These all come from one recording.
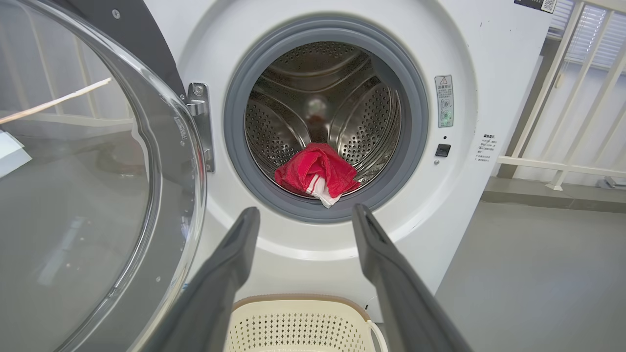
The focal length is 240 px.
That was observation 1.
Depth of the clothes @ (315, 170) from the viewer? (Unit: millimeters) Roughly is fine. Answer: 485mm
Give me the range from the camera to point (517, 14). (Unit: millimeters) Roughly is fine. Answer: 304mm
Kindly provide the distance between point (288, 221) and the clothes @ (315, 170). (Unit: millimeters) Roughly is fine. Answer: 115mm
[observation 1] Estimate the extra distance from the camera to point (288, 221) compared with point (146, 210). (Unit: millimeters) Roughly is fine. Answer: 184mm
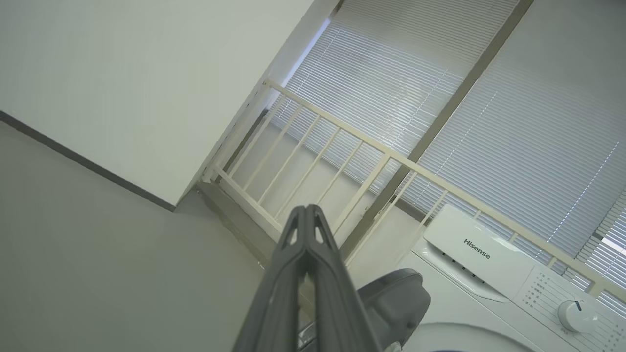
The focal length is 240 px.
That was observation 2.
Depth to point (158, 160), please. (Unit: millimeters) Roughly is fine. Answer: 1199mm
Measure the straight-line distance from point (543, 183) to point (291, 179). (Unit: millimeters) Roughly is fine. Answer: 1233mm
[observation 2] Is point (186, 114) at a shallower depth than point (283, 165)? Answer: yes
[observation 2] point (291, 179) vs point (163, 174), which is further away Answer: point (291, 179)
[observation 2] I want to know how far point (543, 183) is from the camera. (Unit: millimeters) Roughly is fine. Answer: 1027mm
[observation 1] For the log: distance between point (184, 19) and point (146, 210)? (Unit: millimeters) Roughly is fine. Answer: 230mm
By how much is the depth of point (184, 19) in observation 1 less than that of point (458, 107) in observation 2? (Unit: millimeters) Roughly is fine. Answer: 924mm
